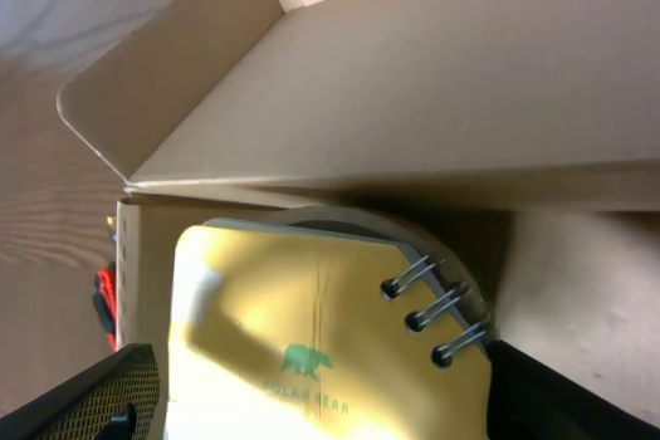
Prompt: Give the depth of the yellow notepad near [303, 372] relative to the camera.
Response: 3.6 inches

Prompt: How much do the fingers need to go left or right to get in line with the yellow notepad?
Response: left by 0.1 inches

